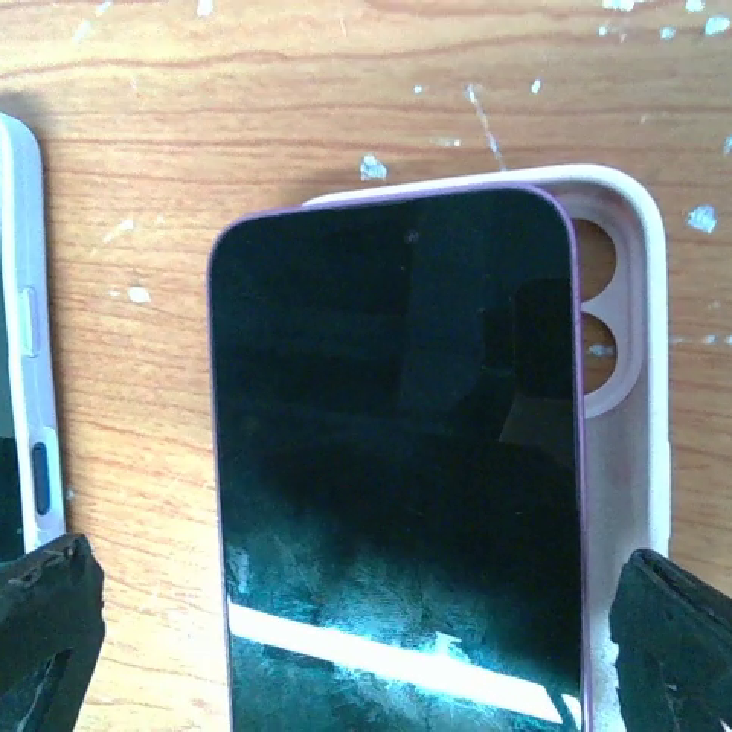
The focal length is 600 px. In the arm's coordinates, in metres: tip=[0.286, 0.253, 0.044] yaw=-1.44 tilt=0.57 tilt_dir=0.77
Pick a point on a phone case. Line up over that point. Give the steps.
Phone case: at (629, 443)
Going straight down, the gripper lands at: (391, 537)
Error right in the picture ~ 0.042 m
Error up in the picture ~ 0.017 m
Picture right, in the arm's axes = (cos(yaw), sin(yaw)) = (cos(-1.44), sin(-1.44)) = (0.130, -0.991)
Picture up, in the arm's axes = (-sin(yaw), cos(yaw)) = (0.991, 0.130)
Move = error right * picture right + error up * picture up = 0.042 * (0.130, -0.991) + 0.017 * (0.991, 0.130) = (0.022, -0.039) m
Target = tip + move = (0.286, 0.253) + (0.022, -0.039) = (0.308, 0.214) m
Distance to move = sqrt(0.022**2 + (-0.039)**2) = 0.045 m
Lined up before the move (within 0.02 m)? 0.045 >= 0.02, so no
